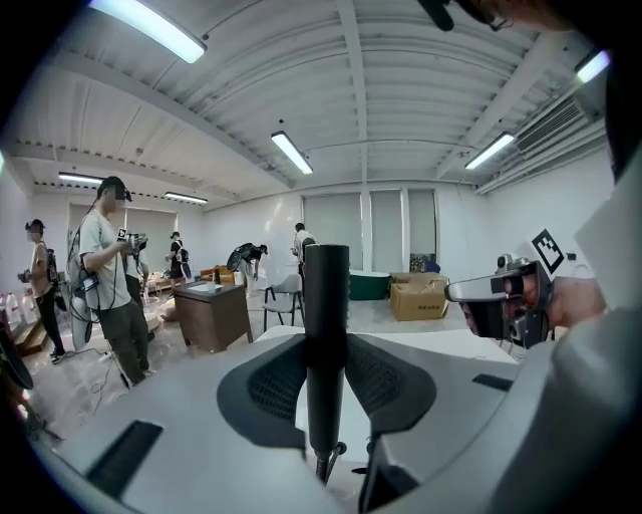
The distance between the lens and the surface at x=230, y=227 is 4.5m.
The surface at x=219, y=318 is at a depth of 1.2m.
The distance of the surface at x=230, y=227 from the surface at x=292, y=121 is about 3.9m.
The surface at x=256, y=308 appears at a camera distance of 2.8m.
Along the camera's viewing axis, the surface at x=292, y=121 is 1.7m out.
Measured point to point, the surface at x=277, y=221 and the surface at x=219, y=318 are 3.3m apart.
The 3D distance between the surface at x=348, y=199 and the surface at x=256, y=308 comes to 3.3m.
